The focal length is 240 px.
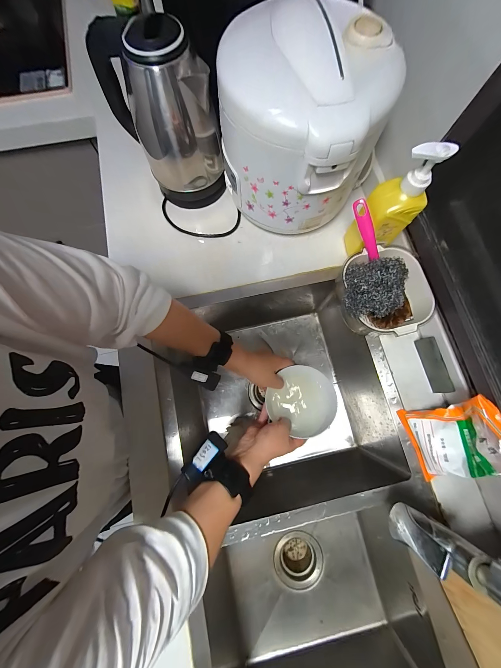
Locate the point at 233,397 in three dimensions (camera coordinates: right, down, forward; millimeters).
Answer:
(-43, 164, 617)

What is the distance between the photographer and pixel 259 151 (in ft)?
1.120

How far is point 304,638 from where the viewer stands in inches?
19.65

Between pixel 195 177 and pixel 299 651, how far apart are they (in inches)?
39.63

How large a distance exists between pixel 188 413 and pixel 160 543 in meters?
0.361

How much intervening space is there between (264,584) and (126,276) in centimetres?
69.7

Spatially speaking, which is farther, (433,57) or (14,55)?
(14,55)

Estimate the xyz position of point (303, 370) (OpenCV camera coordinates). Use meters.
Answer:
(0.099, 0.069, 0.447)

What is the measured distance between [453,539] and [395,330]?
0.296 meters

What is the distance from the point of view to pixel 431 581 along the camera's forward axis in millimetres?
382

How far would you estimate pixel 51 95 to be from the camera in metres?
0.586

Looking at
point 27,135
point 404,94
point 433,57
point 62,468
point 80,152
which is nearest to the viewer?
point 62,468

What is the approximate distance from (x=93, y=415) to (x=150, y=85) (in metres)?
0.455

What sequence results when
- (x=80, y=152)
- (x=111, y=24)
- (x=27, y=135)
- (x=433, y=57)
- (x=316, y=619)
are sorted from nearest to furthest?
(x=111, y=24) → (x=433, y=57) → (x=316, y=619) → (x=27, y=135) → (x=80, y=152)

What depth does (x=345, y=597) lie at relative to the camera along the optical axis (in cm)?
52.3

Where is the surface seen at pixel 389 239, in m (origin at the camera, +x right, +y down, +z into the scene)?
(0.259, -0.177, 0.444)

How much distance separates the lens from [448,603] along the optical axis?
0.367 metres

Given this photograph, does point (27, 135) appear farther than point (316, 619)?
Yes

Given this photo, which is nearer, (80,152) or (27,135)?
(27,135)

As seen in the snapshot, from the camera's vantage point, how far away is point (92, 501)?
24.4cm

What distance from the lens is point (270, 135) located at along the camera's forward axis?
31.3cm

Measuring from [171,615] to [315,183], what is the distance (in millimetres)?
539

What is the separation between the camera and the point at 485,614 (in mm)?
315
